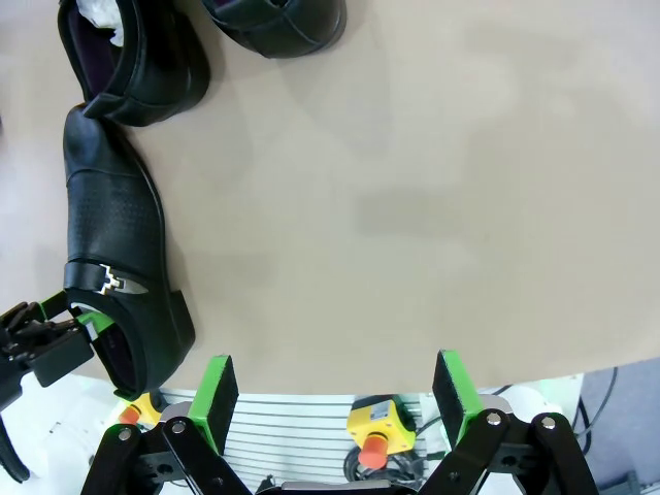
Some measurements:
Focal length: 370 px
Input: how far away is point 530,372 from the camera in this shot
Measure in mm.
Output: 294 mm
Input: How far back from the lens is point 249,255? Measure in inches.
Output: 12.3 in
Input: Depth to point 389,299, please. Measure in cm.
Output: 29.7 cm
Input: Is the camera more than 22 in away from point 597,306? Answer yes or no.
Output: No
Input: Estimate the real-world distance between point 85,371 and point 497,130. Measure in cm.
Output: 62.8 cm
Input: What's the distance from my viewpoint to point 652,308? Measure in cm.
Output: 23.7 cm
